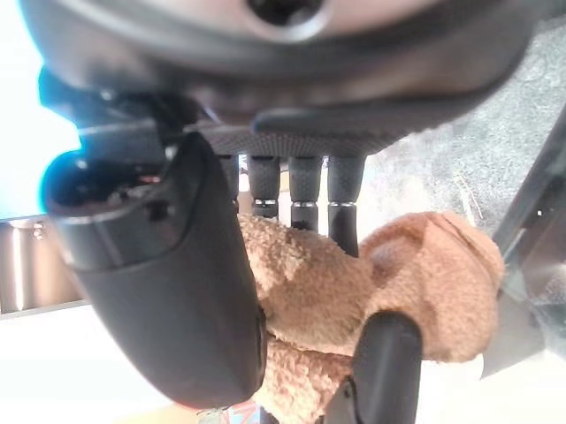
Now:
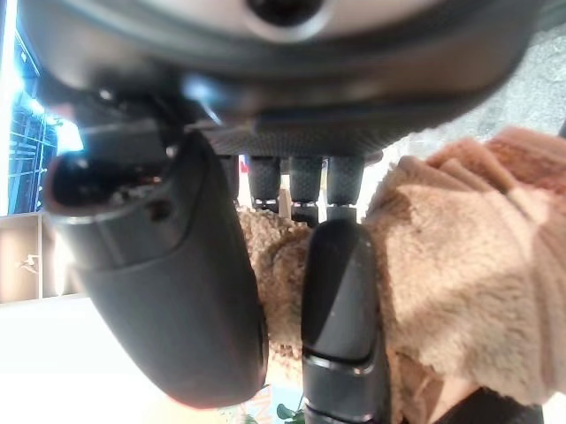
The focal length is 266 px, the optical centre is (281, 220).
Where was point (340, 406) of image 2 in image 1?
out of view
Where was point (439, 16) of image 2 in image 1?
on the gripper
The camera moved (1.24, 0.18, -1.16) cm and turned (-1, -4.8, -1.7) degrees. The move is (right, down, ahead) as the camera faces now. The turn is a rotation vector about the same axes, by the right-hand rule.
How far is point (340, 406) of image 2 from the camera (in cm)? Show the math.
Same point in image 1: out of view, so can't triangulate
Estimated depth: about 8.7 cm
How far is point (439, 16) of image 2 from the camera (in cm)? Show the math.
Same point in image 1: it moves with the camera, so can't triangulate
Estimated depth: about 3.8 cm
